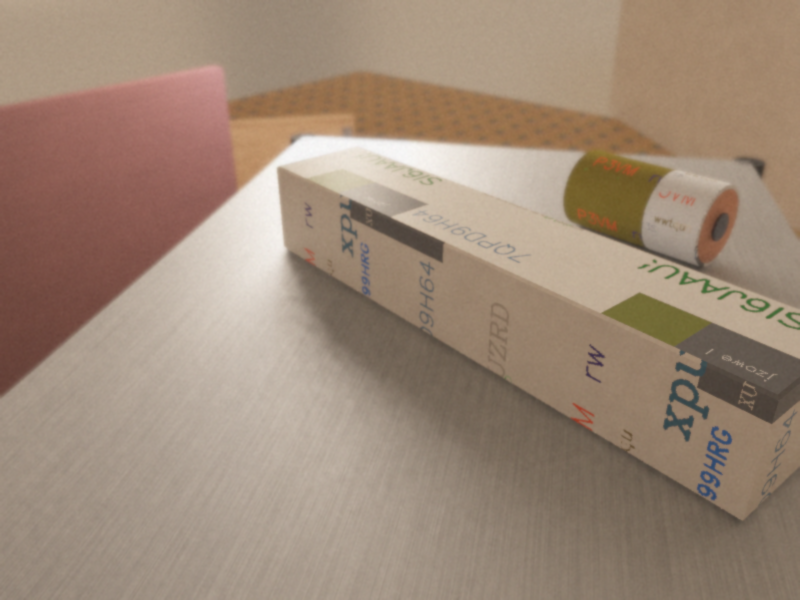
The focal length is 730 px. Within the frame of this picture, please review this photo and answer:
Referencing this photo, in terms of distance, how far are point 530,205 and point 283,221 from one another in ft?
0.394

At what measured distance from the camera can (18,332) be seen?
832 millimetres

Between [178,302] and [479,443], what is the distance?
0.130 meters

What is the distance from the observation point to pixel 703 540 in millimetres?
165

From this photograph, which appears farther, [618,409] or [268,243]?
[268,243]

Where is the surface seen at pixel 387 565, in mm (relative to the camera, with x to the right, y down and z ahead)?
(-3, 58, 160)

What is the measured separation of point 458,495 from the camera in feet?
0.584

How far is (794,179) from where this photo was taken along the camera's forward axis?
10.904 feet

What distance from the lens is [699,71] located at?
13.110ft

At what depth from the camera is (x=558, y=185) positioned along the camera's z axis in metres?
0.368

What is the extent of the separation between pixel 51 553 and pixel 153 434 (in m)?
0.043

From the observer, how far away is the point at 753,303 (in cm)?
18.7

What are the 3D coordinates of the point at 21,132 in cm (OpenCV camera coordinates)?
(-39.9, -17.7, 76.5)

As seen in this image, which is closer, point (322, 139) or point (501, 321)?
point (501, 321)

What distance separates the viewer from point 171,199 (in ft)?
3.033

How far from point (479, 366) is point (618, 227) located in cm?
10.6

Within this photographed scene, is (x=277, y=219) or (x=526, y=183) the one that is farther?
(x=526, y=183)
